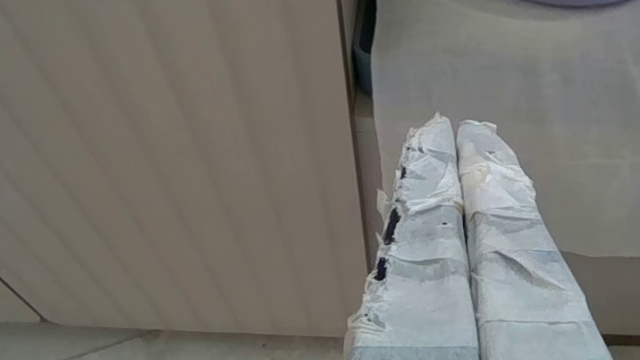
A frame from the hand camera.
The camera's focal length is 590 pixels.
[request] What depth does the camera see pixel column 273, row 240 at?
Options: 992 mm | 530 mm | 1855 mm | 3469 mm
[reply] 530 mm
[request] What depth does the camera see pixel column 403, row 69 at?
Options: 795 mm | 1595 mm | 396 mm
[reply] 396 mm
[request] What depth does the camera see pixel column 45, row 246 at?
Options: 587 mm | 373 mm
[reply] 587 mm
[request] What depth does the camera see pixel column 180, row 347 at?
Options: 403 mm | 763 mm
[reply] 763 mm
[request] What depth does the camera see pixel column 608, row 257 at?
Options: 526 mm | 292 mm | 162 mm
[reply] 526 mm
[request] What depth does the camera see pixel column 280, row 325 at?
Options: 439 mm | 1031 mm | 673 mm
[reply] 673 mm
